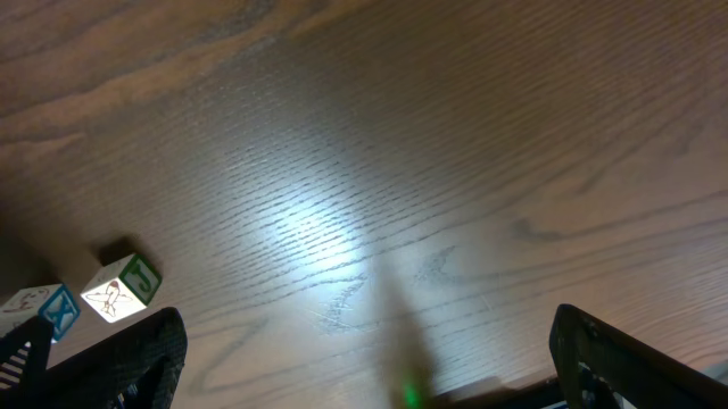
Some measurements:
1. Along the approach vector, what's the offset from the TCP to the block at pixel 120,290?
12.1 centimeters.
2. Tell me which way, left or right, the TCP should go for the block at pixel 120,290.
Left.
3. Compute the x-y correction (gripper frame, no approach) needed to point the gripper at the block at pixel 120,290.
Left 15.8 centimeters; down 8.1 centimeters.
